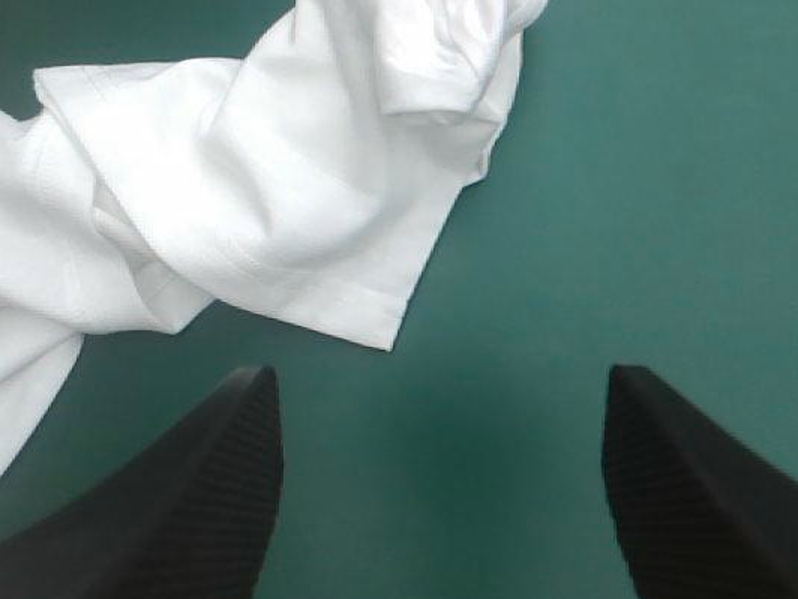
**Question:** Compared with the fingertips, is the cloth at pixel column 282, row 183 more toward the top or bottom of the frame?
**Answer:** top

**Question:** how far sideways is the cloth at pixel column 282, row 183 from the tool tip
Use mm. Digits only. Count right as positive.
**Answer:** -54

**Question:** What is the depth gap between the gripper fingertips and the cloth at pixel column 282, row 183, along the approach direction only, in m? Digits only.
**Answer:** 0.149

